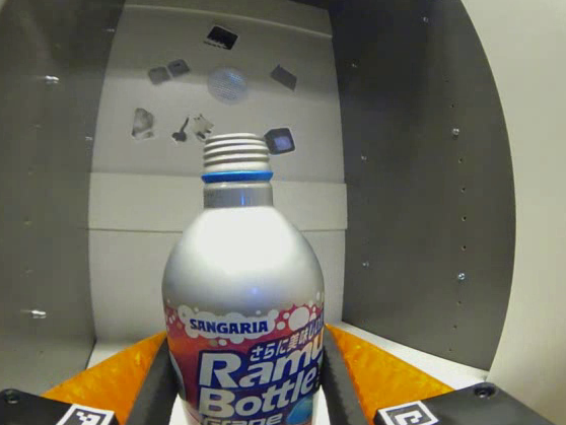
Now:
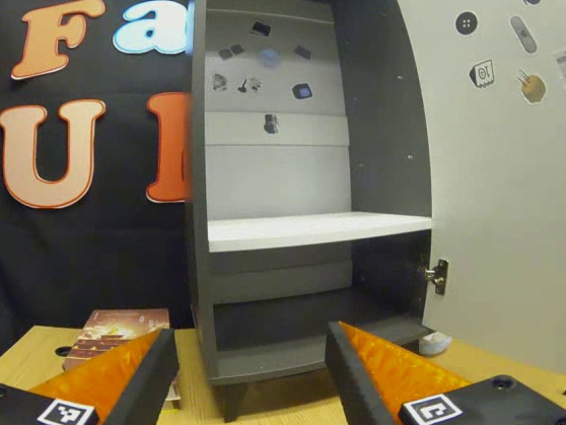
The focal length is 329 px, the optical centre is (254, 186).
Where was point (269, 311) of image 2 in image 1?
hidden
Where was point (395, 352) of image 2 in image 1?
on the gripper
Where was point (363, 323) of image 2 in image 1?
out of view
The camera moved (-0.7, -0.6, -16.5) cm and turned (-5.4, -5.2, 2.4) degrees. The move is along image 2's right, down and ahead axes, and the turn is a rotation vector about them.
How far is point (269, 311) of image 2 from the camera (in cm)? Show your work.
Same point in image 1: hidden, so can't triangulate
Depth by eye ≈ 54.2 cm
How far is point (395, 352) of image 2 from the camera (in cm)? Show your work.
Same point in image 1: it moves with the camera, so can't triangulate
Depth by eye ≈ 10.8 cm
